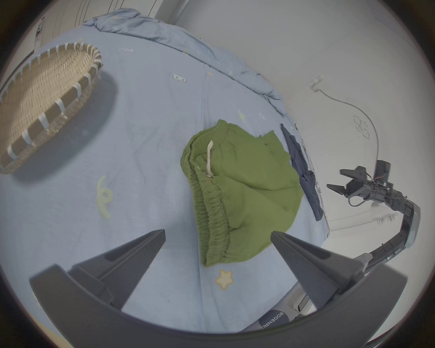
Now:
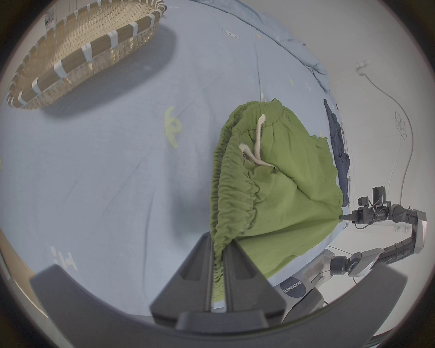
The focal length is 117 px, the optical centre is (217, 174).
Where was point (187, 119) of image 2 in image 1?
[118, 186]
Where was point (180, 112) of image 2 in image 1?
[110, 180]
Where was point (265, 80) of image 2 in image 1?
[208, 124]
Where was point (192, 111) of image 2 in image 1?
[122, 177]
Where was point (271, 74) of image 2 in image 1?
[217, 114]
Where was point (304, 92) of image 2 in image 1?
[257, 123]
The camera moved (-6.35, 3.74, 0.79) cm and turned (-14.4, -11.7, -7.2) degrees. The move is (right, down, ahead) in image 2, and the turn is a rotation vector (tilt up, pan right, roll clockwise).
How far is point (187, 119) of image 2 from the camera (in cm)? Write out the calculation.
Match in image 1: (118, 186)
Lens distortion: too large to triangulate
Depth by eye ≈ 13.7 cm
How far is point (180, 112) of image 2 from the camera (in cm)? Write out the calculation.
Match in image 1: (110, 180)
Lens distortion: too large to triangulate
Depth by eye ≈ 13.3 cm
